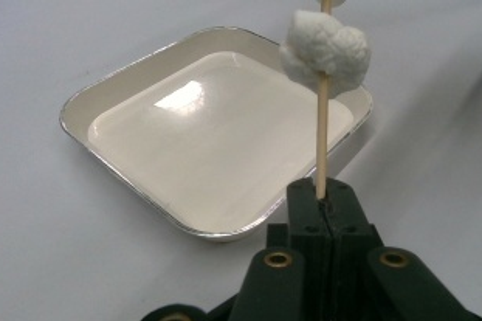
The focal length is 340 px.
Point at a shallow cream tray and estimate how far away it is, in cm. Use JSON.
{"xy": [194, 121], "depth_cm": 21.9}
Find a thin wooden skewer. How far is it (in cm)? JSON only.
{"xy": [321, 76], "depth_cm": 11.4}
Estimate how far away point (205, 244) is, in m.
0.17
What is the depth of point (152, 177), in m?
0.19
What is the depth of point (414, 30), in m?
0.31
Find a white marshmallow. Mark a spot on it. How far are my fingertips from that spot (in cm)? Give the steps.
Where the fingertips would meet: pixel (311, 208), depth ≈ 11.4 cm
White marshmallow: pixel (324, 47), depth ≈ 10.1 cm
Forward = object depth − fingertip depth = 10.1 − 11.4 = -1.3 cm
Right of the fingertips ≈ 0.3 cm
Down from the fingertips ≈ -4.9 cm
Straight-line distance = √(forward² + right² + down²) = √((-1.3)² + 0.3² + (-4.9)²) = 5.1 cm
